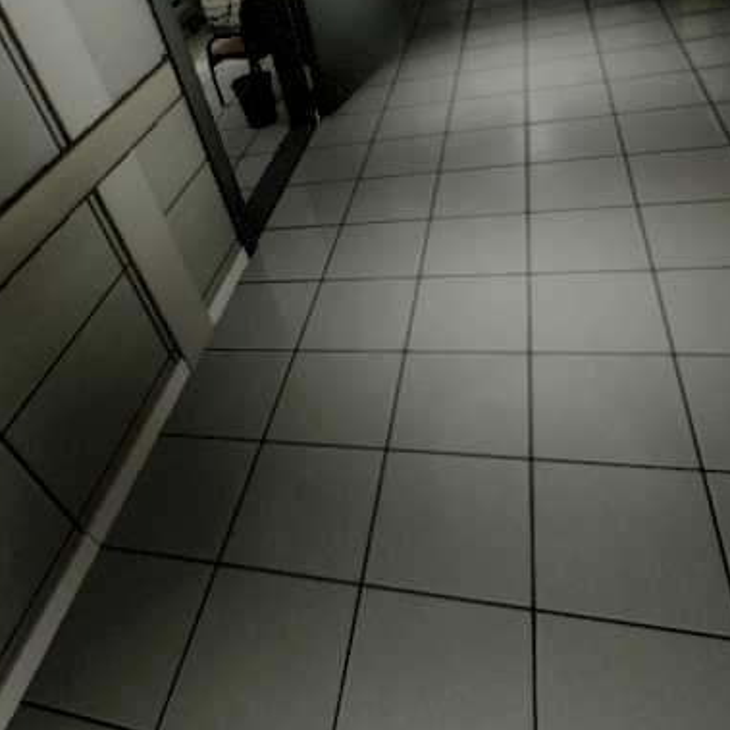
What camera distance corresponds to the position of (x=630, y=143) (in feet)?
11.4

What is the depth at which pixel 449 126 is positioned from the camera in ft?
13.3

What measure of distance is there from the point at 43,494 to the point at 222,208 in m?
1.69

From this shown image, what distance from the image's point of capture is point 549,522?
6.76 ft

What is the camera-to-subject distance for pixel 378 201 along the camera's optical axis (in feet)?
11.7

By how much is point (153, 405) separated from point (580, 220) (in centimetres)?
220

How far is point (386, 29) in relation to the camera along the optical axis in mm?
4933

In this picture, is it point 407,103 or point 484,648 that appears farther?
point 407,103

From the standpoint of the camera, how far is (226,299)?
314 cm

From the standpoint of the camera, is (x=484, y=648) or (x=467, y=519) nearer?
(x=484, y=648)

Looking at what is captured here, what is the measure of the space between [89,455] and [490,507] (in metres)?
1.41

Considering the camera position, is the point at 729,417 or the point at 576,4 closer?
the point at 729,417

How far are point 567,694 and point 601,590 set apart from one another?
298mm

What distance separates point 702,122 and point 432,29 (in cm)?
293

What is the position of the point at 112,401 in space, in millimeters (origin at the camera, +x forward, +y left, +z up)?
(2325, 977, -131)

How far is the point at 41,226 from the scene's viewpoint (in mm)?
1845

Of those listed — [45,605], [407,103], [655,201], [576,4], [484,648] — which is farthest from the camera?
[576,4]

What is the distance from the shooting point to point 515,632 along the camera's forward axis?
1864 millimetres

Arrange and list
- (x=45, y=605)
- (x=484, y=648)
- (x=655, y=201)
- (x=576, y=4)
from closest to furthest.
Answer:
(x=484, y=648) → (x=45, y=605) → (x=655, y=201) → (x=576, y=4)

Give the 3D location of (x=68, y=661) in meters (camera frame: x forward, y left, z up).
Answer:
(2.01, 0.95, -0.92)

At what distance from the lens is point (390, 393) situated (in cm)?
253

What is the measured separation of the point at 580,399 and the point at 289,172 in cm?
250

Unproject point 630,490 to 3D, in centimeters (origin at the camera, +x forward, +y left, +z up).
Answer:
(209, -82, -37)
